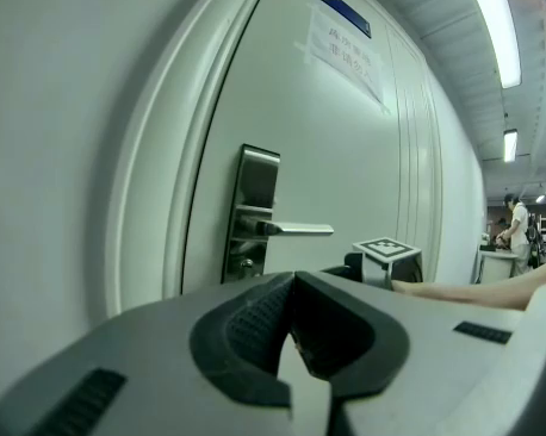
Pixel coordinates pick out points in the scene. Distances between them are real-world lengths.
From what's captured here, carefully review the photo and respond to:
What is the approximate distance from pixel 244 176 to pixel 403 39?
1.250 m

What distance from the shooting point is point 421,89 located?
611 mm

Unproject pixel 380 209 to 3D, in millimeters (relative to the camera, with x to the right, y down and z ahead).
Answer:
(309, -18, 465)

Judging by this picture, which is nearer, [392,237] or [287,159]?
[287,159]

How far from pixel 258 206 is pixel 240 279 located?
125 mm

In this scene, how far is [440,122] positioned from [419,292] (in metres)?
1.133

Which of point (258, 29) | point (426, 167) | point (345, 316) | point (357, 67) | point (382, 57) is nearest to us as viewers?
point (345, 316)

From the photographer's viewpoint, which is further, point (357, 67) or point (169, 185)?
point (357, 67)

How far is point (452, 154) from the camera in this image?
784 millimetres

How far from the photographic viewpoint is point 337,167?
383 millimetres

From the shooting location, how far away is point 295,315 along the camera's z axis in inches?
4.28

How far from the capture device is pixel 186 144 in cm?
25.3

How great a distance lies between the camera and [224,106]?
26.8 cm

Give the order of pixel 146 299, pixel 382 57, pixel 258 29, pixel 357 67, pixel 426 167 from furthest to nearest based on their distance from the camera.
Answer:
pixel 426 167
pixel 382 57
pixel 357 67
pixel 258 29
pixel 146 299

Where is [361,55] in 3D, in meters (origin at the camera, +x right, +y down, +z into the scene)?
(0.290, -0.535, 0.402)

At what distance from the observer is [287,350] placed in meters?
0.368

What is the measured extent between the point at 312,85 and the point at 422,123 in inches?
26.75

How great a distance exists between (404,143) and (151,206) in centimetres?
75.7

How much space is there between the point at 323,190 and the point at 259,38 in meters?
0.367

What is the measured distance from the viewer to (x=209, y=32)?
220mm

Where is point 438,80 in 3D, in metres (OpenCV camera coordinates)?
(1.320, -1.056, 0.818)

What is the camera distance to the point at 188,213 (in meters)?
0.270

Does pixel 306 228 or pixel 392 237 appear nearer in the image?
pixel 306 228
